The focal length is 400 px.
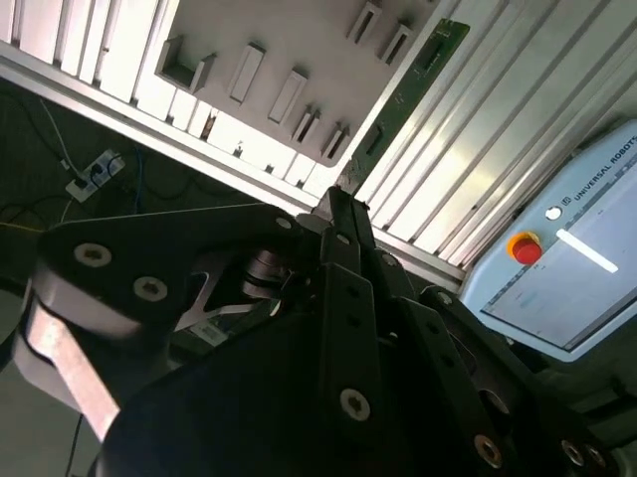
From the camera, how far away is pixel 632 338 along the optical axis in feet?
5.59

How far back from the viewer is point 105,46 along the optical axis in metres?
0.39

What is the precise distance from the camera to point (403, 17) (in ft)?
1.19

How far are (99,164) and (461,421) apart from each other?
4.913 ft

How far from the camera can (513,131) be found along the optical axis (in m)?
0.42

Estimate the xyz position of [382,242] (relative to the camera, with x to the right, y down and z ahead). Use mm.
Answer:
(84, 10, 506)

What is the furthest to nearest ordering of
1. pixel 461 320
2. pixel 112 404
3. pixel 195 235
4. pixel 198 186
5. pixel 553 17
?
pixel 198 186, pixel 553 17, pixel 461 320, pixel 195 235, pixel 112 404

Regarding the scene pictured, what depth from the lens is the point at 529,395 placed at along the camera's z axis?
9.4cm

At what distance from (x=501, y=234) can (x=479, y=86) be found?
0.19 metres

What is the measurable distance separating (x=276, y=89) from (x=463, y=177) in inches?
9.12

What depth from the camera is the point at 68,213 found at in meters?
1.45

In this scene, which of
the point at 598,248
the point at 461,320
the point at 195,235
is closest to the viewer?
the point at 195,235

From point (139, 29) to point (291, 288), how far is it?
1.246ft

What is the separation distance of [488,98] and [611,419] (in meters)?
2.33

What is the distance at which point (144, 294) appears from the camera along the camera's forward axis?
7.2 cm

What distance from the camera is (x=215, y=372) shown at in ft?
0.22

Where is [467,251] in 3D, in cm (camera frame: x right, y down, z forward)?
(19.4, 2.1, 50.8)

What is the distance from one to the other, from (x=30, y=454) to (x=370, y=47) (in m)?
1.66

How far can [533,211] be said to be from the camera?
0.44 m

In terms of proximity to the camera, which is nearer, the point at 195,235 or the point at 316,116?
the point at 195,235

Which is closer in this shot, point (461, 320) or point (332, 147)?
point (461, 320)

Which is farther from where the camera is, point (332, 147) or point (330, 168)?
point (330, 168)

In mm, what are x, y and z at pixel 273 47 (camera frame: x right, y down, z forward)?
(-42, -181, 378)
